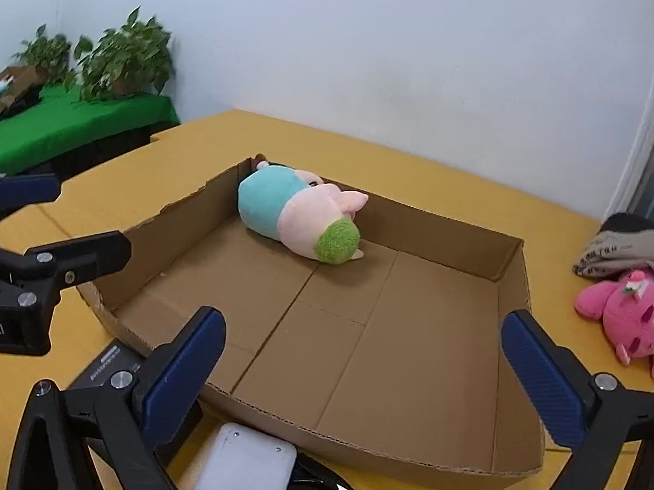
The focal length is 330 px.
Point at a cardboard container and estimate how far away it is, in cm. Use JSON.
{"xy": [375, 364], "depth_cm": 32.1}
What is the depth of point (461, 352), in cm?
35.2
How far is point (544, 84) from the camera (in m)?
0.783
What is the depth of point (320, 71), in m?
0.956
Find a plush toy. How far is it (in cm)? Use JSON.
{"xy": [283, 203], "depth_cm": 41.7}
